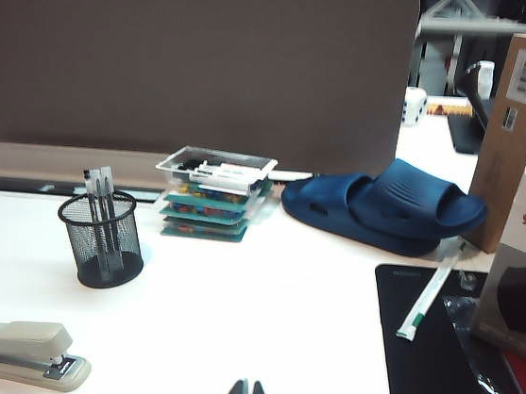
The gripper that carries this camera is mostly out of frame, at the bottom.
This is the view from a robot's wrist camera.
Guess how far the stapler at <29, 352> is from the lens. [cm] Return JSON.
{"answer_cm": 39.5}
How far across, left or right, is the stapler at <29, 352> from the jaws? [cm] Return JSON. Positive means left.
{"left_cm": 23.3}
